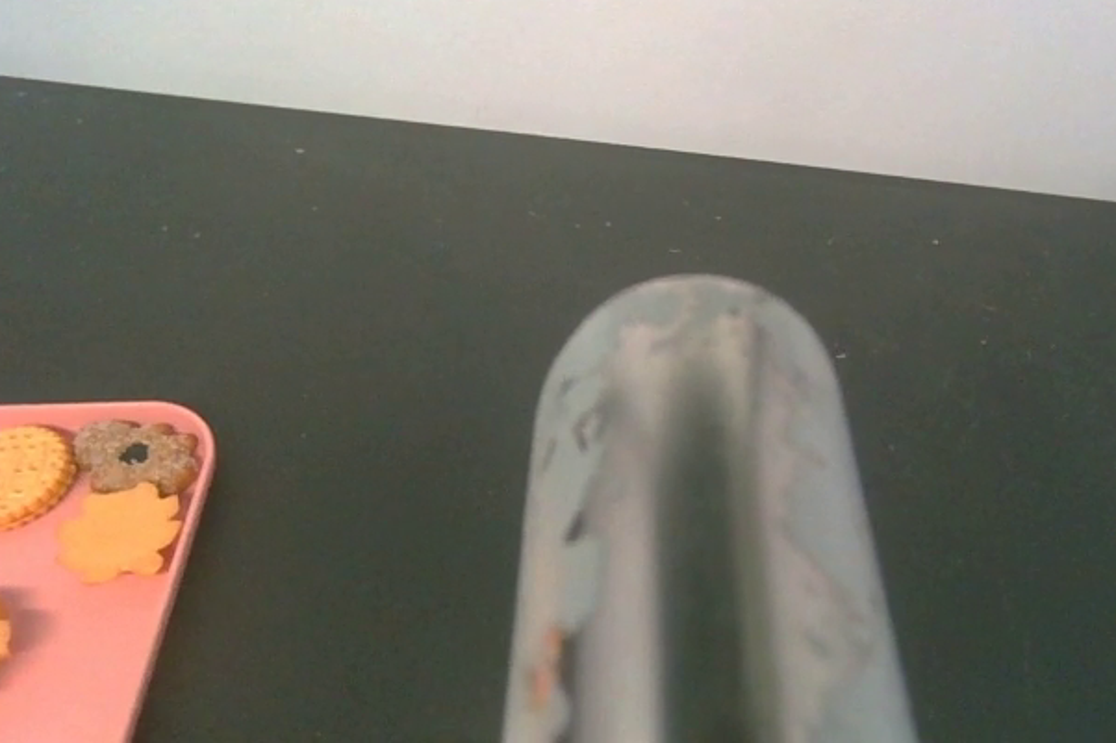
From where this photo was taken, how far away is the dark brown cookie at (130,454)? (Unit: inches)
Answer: About 13.3 inches.
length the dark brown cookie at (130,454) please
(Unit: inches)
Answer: I'd guess 1.9 inches.
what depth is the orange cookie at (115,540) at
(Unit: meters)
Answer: Roughly 0.305 meters.
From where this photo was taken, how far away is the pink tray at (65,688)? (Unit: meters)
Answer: Roughly 0.277 meters from the viewpoint.
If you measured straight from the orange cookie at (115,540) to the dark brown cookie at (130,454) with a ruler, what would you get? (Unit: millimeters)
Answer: That's roughly 45 millimeters.
